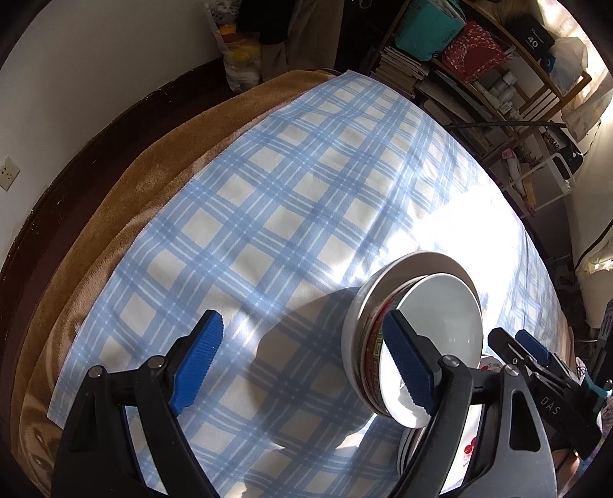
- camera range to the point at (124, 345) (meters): 0.148
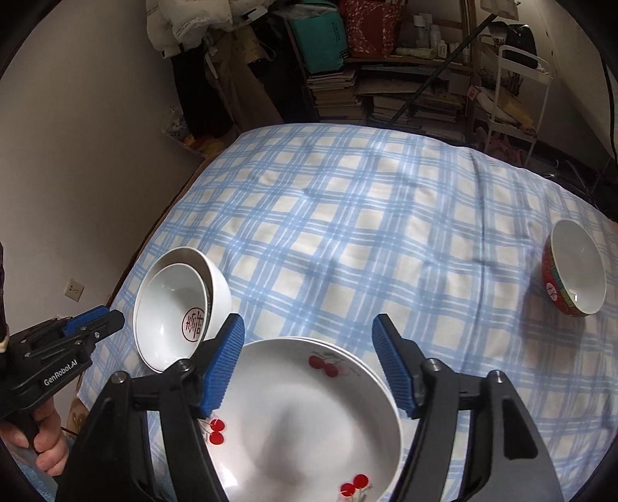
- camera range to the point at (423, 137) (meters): 0.338
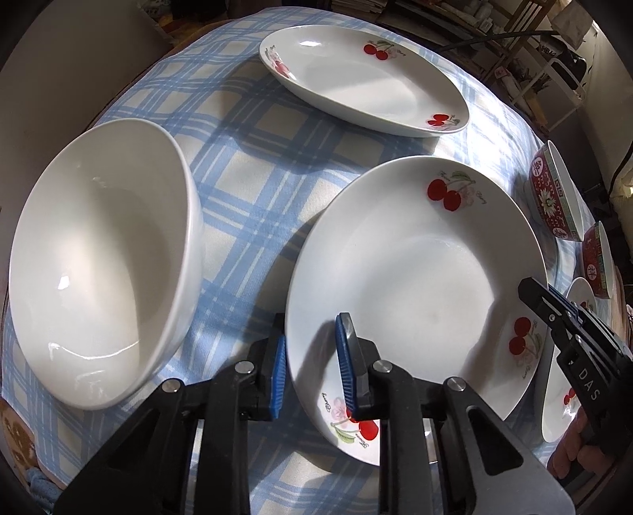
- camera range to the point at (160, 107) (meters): 0.156
